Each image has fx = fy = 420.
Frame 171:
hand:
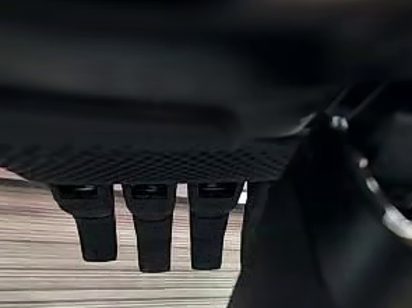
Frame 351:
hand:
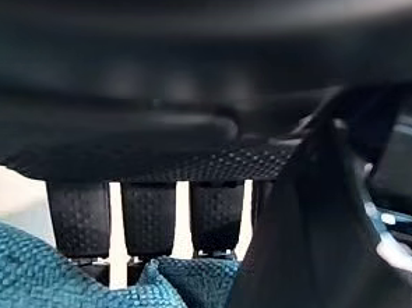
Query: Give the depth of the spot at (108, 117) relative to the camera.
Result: 69mm
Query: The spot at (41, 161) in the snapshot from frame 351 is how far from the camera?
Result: 89mm
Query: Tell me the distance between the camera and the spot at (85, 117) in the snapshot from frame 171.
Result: 64mm
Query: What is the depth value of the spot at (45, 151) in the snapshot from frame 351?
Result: 83mm
